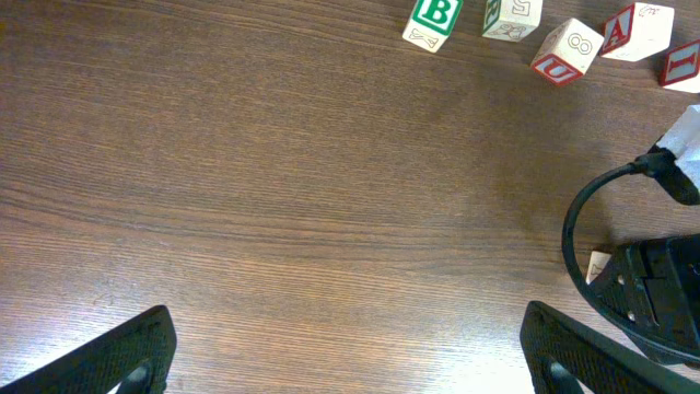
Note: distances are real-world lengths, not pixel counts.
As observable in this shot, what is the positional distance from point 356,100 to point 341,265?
0.13m

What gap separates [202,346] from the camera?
10.75 inches

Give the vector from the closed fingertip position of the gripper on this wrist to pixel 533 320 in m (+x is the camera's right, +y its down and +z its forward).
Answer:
(0.047, -0.003, -0.006)

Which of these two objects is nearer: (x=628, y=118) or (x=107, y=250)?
(x=107, y=250)

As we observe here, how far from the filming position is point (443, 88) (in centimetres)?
28.1

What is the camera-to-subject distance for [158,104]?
0.27m

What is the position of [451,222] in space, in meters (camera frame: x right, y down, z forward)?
(0.080, 0.020, 0.283)

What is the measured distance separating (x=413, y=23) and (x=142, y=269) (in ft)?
0.89

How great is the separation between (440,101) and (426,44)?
0.146ft

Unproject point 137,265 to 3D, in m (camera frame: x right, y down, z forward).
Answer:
(-0.163, 0.051, 0.268)

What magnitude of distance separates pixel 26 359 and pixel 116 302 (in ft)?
0.25

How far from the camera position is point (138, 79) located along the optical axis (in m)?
0.27

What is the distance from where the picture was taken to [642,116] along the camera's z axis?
292 mm

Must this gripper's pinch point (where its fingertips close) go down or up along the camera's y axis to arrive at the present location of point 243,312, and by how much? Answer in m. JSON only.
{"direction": "down", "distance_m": 0.055}

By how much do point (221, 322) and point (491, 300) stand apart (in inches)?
8.46

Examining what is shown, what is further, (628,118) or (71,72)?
(628,118)

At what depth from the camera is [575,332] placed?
7.6 cm

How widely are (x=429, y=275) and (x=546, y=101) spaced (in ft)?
0.56

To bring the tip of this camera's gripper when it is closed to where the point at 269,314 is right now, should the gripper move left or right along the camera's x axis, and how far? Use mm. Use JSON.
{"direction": "left", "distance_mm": 62}

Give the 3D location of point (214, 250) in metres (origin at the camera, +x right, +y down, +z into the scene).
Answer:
(-0.104, 0.040, 0.272)

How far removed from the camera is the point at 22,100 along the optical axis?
26.2cm

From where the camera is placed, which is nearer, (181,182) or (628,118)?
(181,182)

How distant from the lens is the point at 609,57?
0.29 meters

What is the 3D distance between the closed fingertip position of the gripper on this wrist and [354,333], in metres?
0.20

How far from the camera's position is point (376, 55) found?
27.7 centimetres
